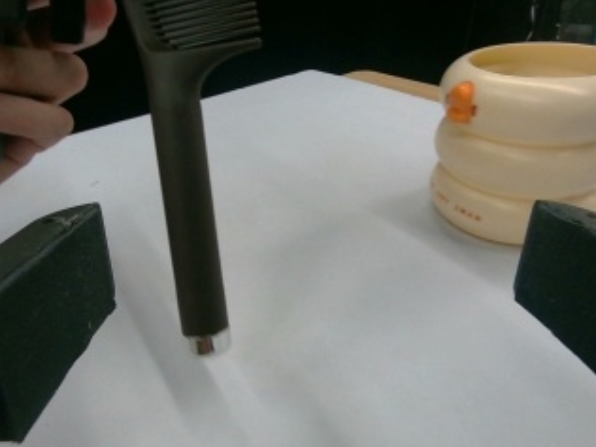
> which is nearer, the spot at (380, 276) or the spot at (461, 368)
spot at (461, 368)
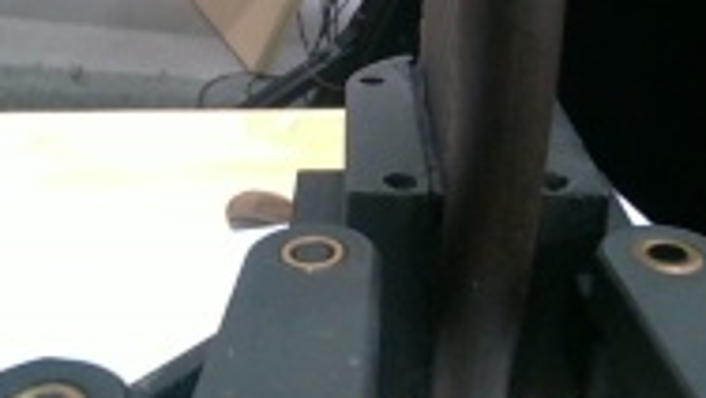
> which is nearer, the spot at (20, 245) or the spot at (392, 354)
spot at (392, 354)
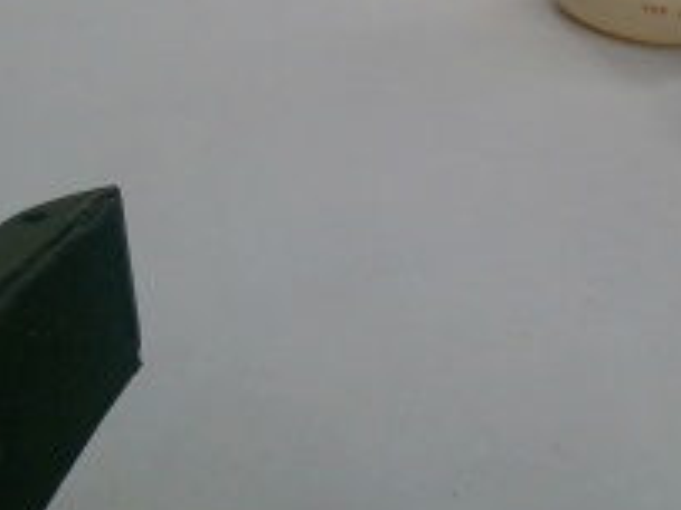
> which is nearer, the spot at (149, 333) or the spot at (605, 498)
spot at (605, 498)
